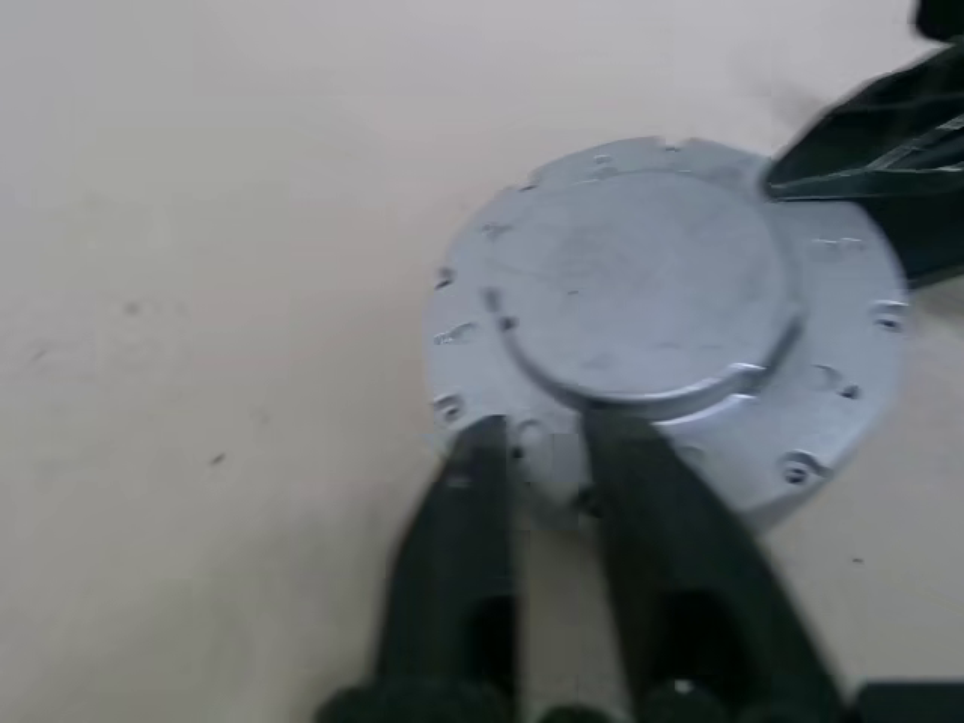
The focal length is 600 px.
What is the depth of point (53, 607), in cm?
10.3
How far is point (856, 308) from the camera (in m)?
0.102
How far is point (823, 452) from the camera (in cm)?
9.1
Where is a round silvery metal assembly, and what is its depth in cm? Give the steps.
Position in the image: (637, 279)
Edge pixels: (428, 316), (903, 343)
Apparent span = √((903 - 428)² + (343 - 316)²) = 476 px
Physical span ≈ 8.3 cm
Depth = focal length × physical span / apparent span = 600 × 8.3 / 476 = 10.5 cm
